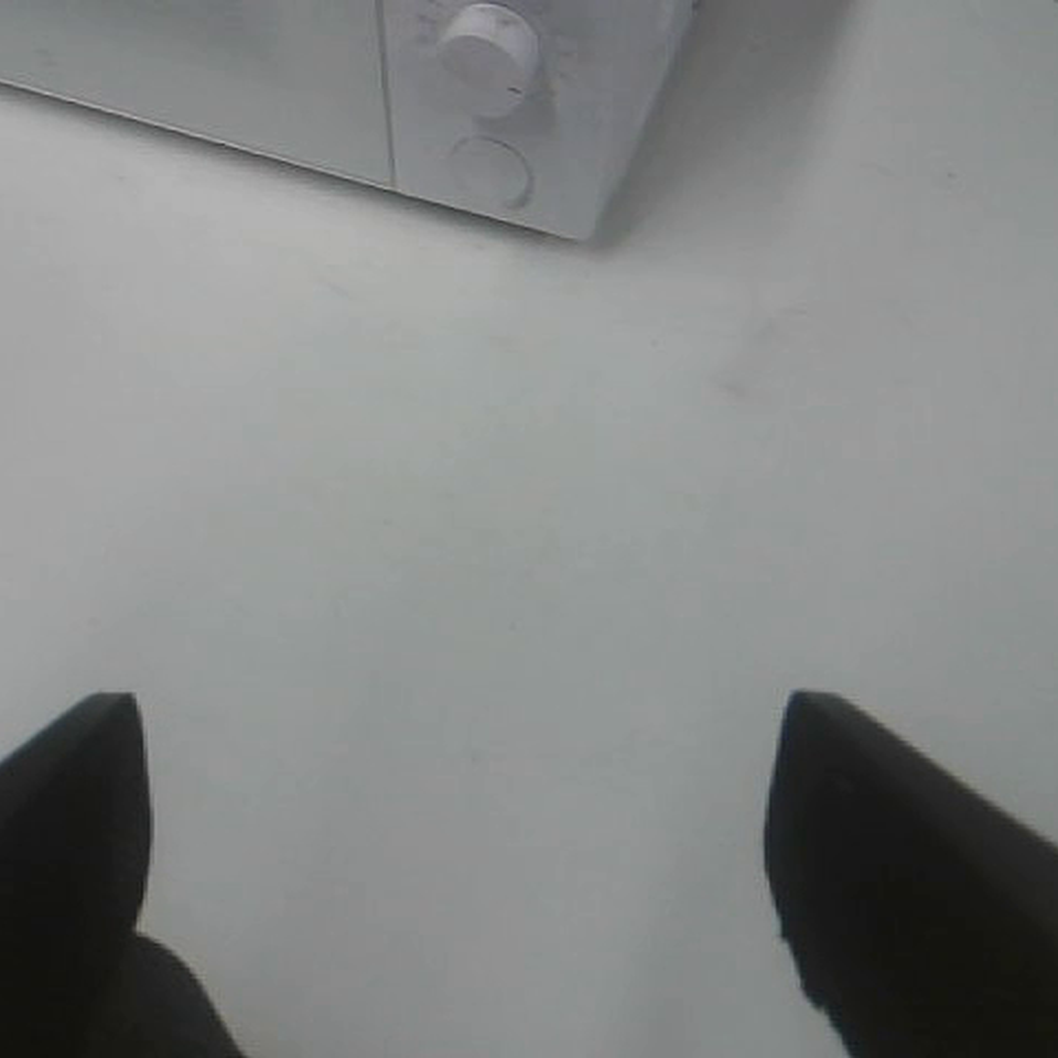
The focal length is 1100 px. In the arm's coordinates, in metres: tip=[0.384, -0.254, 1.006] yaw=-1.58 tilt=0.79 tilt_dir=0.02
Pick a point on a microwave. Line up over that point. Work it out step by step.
Microwave: at (300, 80)
Going straight down, the gripper lands at: (455, 914)
Gap right in the picture ≈ -0.064 m
Gap up in the picture ≈ 0.321 m
Picture right, in the arm's axes = (cos(yaw), sin(yaw)) = (cos(-1.58), sin(-1.58)) = (-0.009, -1.000)
Picture up, in the arm's axes = (-sin(yaw), cos(yaw)) = (1.000, -0.009)
Move = gap right × picture right + gap up × picture up = -0.064 × (-0.009, -1.000) + 0.321 × (1.000, -0.009) = (0.322, 0.061) m
New position = tip + move = (0.384, -0.254) + (0.322, 0.061) = (0.706, -0.193) m
Distance to move = √(0.322² + 0.061²) = 0.328 m
Lined up to begin with (within 0.02 m)? 0.328 ≥ 0.02, so no
